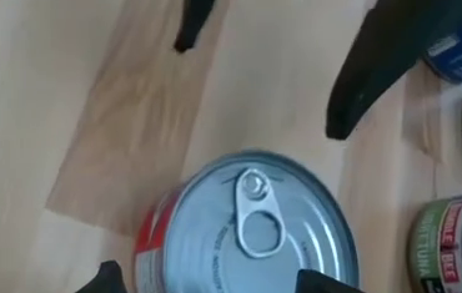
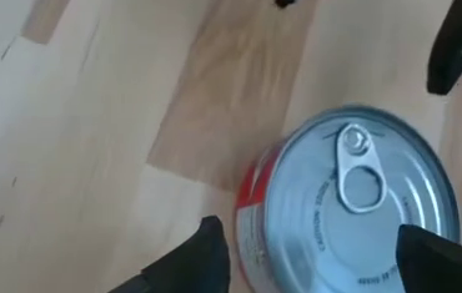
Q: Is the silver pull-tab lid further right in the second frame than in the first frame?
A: yes
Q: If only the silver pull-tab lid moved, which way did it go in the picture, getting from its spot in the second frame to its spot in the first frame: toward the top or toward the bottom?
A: toward the bottom
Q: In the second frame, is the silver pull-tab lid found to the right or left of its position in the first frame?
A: right
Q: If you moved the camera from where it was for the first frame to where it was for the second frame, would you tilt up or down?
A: down
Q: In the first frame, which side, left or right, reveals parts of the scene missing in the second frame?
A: right
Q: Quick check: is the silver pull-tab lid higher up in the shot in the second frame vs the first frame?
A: yes
